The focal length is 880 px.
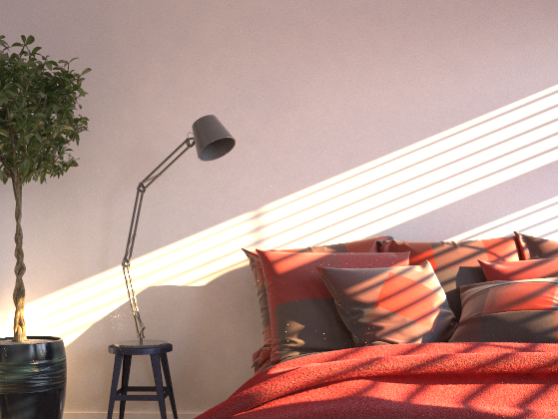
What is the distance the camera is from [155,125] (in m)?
4.83

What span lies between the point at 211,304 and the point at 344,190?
0.94 meters

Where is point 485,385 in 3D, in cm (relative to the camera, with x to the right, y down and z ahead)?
(63, 54, 275)

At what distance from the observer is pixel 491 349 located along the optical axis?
3.06 meters

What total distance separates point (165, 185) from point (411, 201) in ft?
4.32

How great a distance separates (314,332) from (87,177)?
166 centimetres

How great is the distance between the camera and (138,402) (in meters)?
4.77

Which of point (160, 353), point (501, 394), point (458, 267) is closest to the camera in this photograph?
point (501, 394)

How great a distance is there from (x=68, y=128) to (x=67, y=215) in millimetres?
884

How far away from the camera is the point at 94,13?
16.0ft

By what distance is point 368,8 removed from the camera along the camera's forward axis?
15.7 ft

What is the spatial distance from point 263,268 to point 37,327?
144cm

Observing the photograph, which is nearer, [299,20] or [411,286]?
[411,286]

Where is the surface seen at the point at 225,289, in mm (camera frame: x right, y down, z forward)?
(-292, 435, 4772)

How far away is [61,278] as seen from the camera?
482 centimetres

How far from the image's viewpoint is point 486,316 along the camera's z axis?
12.2 ft

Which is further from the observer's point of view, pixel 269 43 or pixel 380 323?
pixel 269 43

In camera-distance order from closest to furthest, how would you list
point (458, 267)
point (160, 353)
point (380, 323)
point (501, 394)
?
1. point (501, 394)
2. point (380, 323)
3. point (458, 267)
4. point (160, 353)

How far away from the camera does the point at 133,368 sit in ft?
15.7

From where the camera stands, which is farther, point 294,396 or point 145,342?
point 145,342

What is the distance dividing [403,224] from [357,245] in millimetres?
356

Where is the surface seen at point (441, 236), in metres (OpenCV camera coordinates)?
(0.85, 0.15, 4.73)

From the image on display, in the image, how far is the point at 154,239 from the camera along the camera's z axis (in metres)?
4.80
